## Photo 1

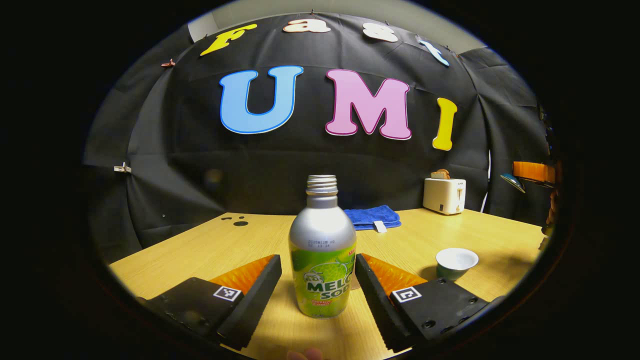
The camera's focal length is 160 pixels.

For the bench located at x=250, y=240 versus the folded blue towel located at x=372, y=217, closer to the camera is the bench.
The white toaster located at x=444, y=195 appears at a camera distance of 49.0 centimeters.
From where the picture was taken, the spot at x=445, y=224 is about 38.1 centimeters away.
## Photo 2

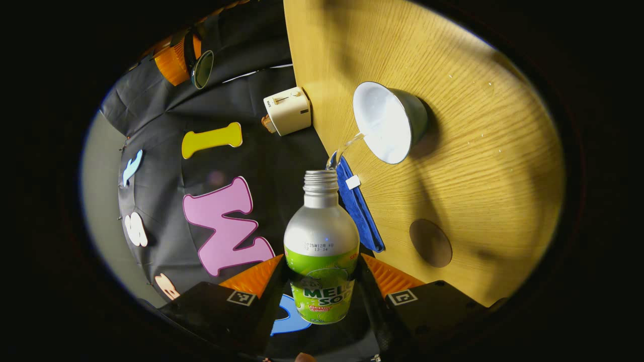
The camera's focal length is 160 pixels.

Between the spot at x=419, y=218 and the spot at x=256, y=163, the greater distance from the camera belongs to the spot at x=256, y=163.
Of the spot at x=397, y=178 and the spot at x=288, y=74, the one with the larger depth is the spot at x=288, y=74.
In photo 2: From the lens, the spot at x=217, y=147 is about 52.0 centimeters away.
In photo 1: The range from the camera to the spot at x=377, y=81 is 47.7 centimeters.
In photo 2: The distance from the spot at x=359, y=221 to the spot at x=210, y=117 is 77.1 centimeters.
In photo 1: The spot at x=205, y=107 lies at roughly 46.9 centimeters from the camera.
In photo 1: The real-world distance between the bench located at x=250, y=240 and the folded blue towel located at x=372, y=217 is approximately 37.5 centimeters.
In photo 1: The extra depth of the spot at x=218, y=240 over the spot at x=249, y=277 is 23.9 centimeters.
